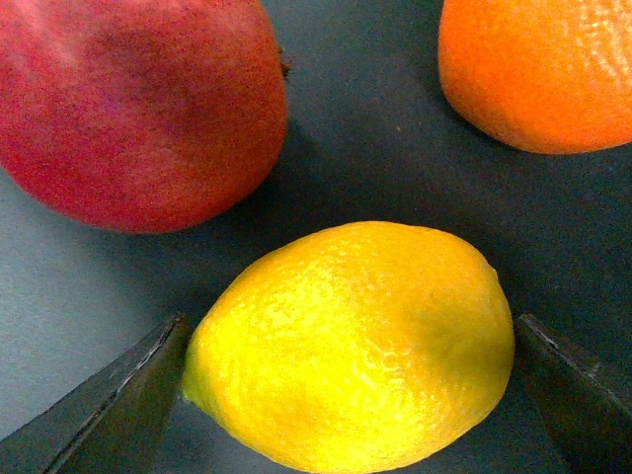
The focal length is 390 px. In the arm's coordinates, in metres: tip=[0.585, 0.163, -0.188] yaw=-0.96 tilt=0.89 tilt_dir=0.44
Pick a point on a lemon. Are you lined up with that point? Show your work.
Lemon: at (351, 346)
Where the gripper would land, going straight down: (347, 329)
Gap right in the picture ≈ -0.005 m
Gap up in the picture ≈ -0.006 m
Picture right, in the arm's axes = (cos(yaw), sin(yaw)) = (cos(-0.96), sin(-0.96)) = (0.574, -0.819)
Picture up, in the arm's axes = (-sin(yaw), cos(yaw)) = (0.819, 0.574)
Move = gap right × picture right + gap up × picture up = -0.005 × (0.574, -0.819) + (-0.006) × (0.819, 0.574) = (-0.008, 0.001) m
Goal = tip + move = (0.585, 0.163) + (-0.008, 0.001) = (0.577, 0.164) m
Length of the move = √((-0.008)² + 0.001²) = 0.008 m
Lined up (within 0.02 m)? 0.008 < 0.02, so yes
